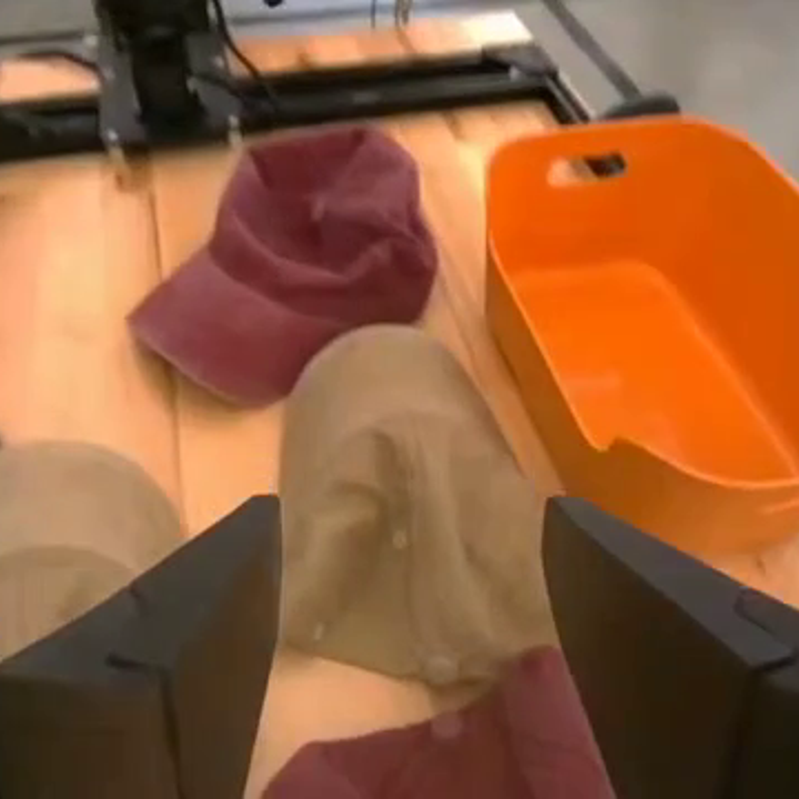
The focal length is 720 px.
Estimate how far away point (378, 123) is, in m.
0.700
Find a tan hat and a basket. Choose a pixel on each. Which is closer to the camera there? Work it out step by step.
Tan hat: pixel (413, 507), depth ≈ 38.4 cm
Basket: pixel (740, 376), depth ≈ 49.8 cm
Comparison: 38.4 < 49.8
Closer: tan hat
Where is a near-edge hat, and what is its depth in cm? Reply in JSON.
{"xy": [502, 751], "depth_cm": 33.6}
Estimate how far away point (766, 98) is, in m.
2.329
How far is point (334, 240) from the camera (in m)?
0.523
